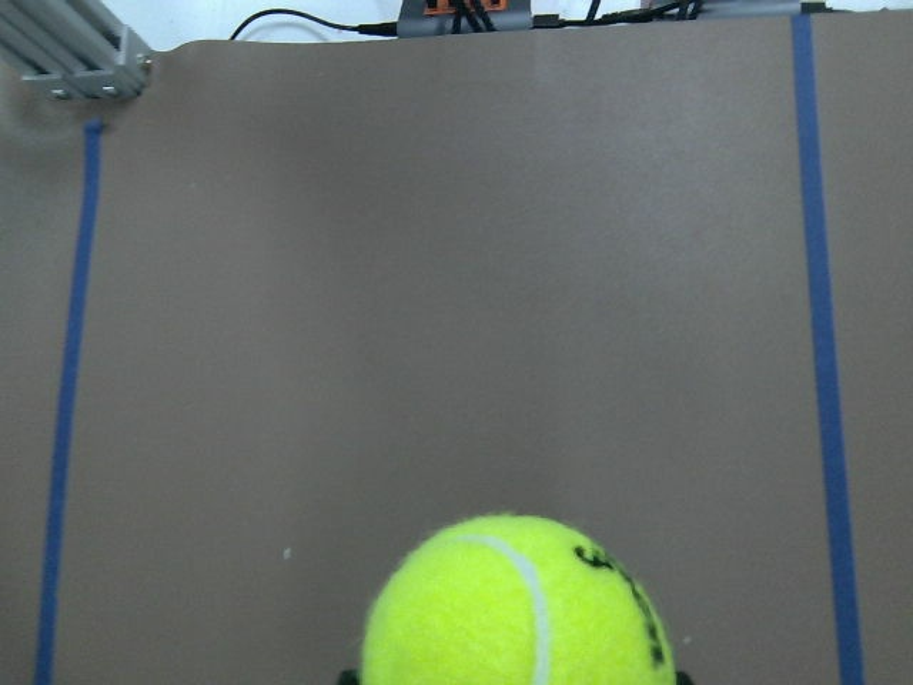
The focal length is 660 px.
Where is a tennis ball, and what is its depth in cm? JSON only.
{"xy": [508, 600], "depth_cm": 13.3}
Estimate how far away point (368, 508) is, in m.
0.33
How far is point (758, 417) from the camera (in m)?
0.32
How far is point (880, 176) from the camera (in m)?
0.33
